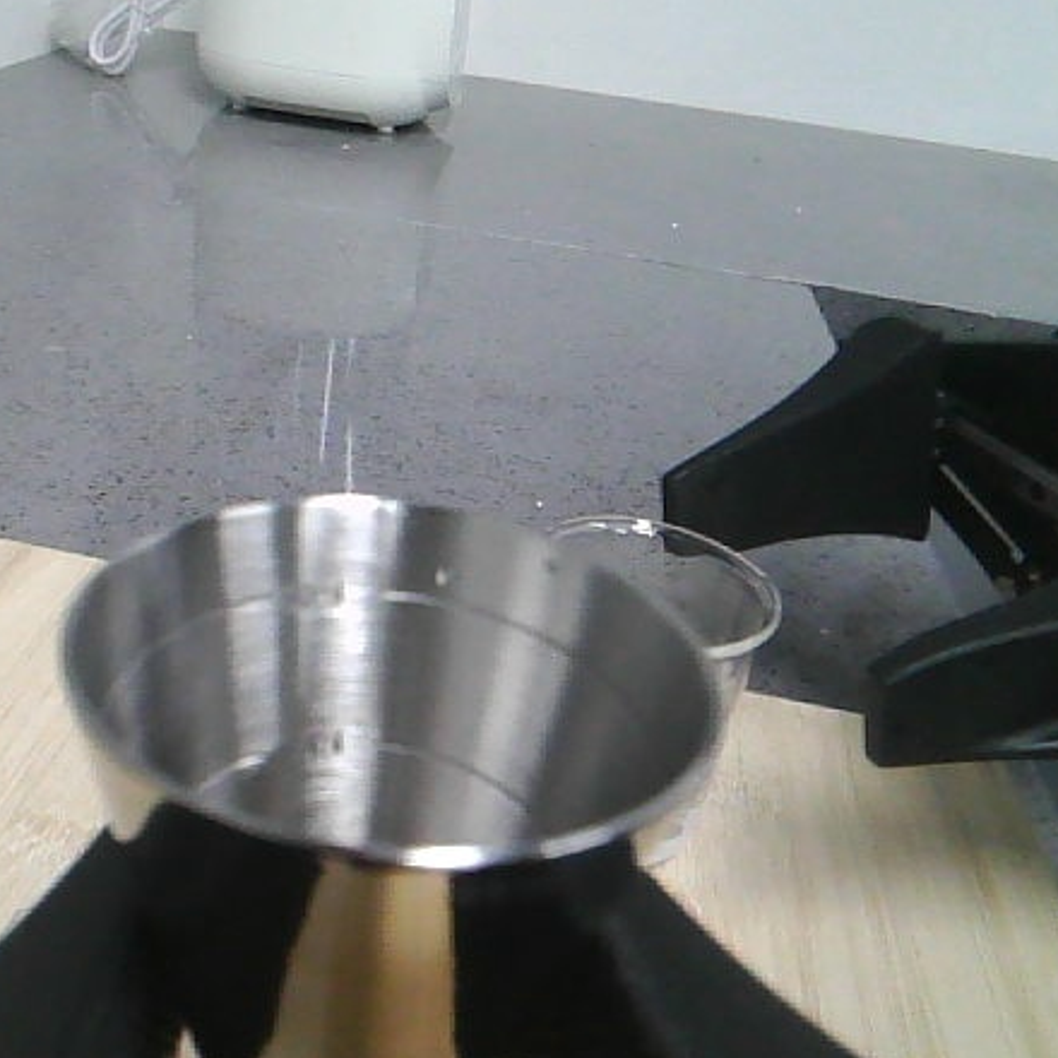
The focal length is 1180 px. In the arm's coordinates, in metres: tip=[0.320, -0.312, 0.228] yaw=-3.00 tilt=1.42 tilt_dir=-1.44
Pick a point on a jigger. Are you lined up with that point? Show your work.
Jigger: pixel (395, 717)
Going straight down, the gripper lands at: (355, 858)
Offset right in the image ≈ 0.003 m
Offset up in the image ≈ 0.004 m
Image right, in the arm's axes = (cos(yaw), sin(yaw)) = (cos(-3.00), sin(-3.00)) = (-0.990, -0.141)
Image up, in the arm's axes = (-sin(yaw), cos(yaw)) = (0.141, -0.990)
Move = offset right * image right + offset up * image up = 0.003 * (-0.990, -0.141) + 0.004 * (0.141, -0.990) = (-0.002, -0.004) m
Goal = tip + move = (0.320, -0.312) + (-0.002, -0.004) = (0.318, -0.316) m
Length of the move = sqrt((-0.002)^2 + (-0.004)^2) = 0.004 m
Lined up (within 0.02 m)? 0.004 < 0.02, so yes
